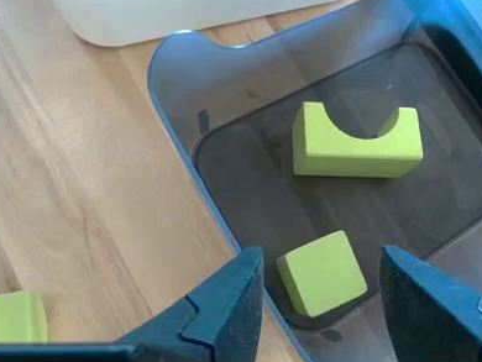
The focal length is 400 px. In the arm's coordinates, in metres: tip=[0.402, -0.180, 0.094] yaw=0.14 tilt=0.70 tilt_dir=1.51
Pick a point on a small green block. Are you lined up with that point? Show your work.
Small green block: pixel (323, 278)
Going straight down, the gripper lands at: (280, 291)
Error right in the picture ≈ 0.017 m
Error up in the picture ≈ 0.005 m
Picture right, in the arm's axes = (cos(yaw), sin(yaw)) = (cos(0.14), sin(0.14)) = (0.990, 0.140)
Picture up, in the arm's axes = (-sin(yaw), cos(yaw)) = (-0.140, 0.990)
Move = error right * picture right + error up * picture up = 0.017 * (0.990, 0.140) + 0.005 * (-0.140, 0.990) = (0.016, 0.007) m
Goal = tip + move = (0.402, -0.180) + (0.016, 0.007) = (0.418, -0.173) m
Length of the move = sqrt(0.016^2 + 0.007^2) = 0.017 m
Lined up (within 0.02 m)? 0.017 < 0.02, so yes
